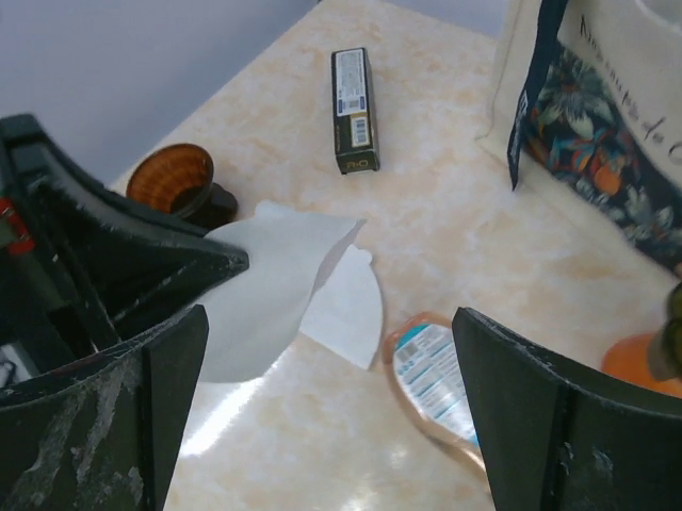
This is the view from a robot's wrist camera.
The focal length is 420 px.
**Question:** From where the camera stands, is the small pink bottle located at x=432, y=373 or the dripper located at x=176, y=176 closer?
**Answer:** the small pink bottle

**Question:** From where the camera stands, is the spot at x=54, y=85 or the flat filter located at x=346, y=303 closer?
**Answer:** the flat filter located at x=346, y=303

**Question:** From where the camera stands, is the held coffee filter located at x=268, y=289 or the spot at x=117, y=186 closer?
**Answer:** the held coffee filter located at x=268, y=289

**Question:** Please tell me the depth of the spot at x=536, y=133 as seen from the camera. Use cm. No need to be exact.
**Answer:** 42 cm

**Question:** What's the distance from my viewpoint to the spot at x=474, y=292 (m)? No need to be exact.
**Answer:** 0.42 m

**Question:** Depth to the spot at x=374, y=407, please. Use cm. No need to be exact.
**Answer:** 39 cm

